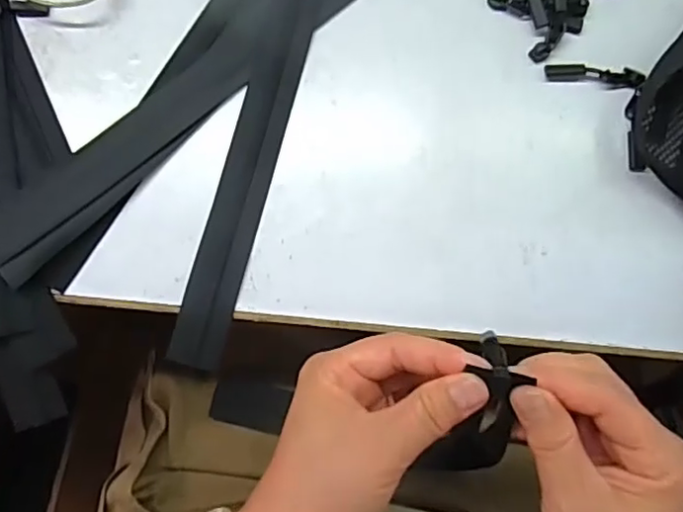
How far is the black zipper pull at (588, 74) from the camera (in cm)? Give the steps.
Edges: (543, 71), (645, 80)
Actual span ≈ 6.3 cm
Span in the image = √((645 − 543)² + (80 − 71)²) = 102 px
Focal length ≈ 600 px
Depth = focal length × actual span ÷ span in the image = 600 × 6.3 ÷ 102 = 37.1 cm
